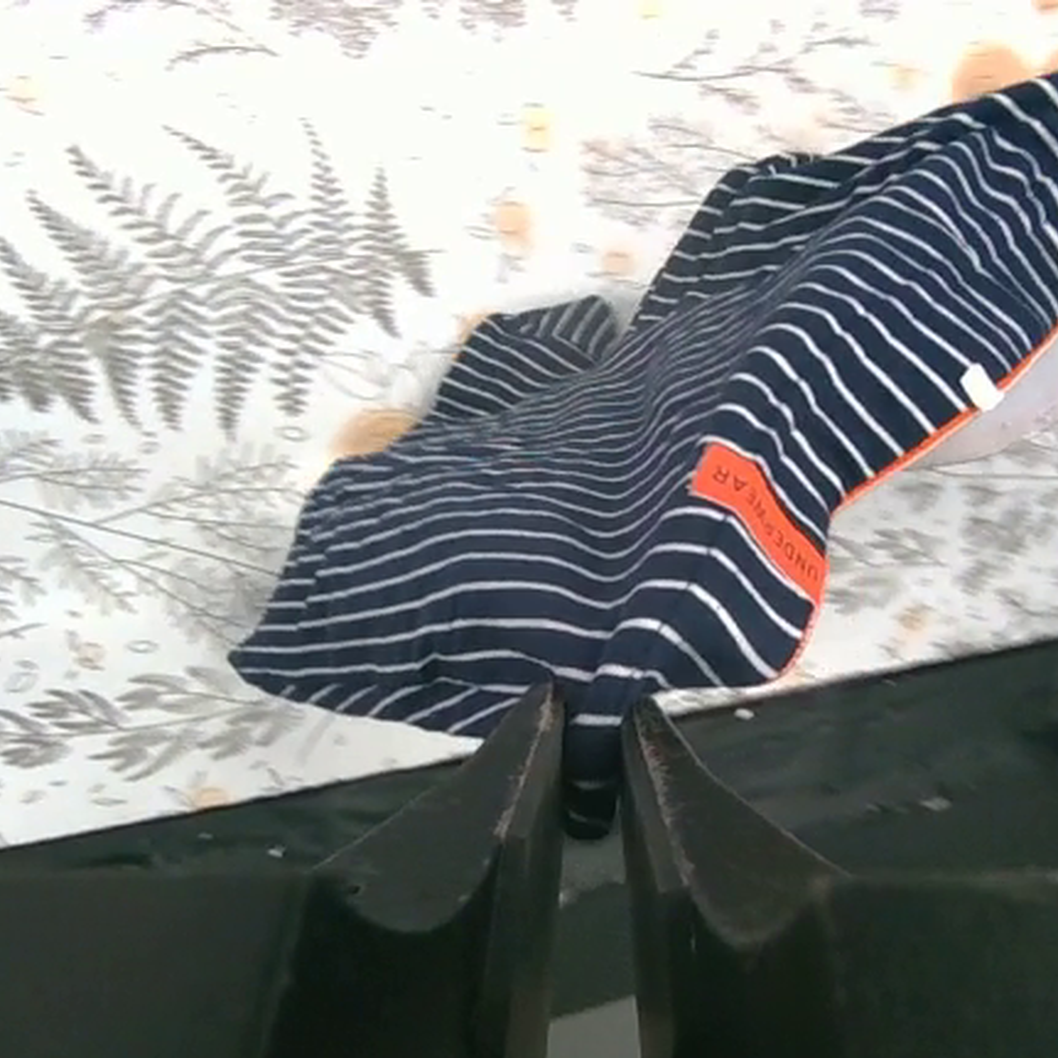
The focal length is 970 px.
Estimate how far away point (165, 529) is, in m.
0.328
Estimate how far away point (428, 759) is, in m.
0.369
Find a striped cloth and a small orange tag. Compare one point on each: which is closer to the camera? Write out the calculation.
Striped cloth: at (600, 521), depth ≈ 16.9 cm
Small orange tag: at (730, 479), depth ≈ 14.8 cm
Comparison: 14.8 < 16.9
Answer: small orange tag
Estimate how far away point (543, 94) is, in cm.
34.2
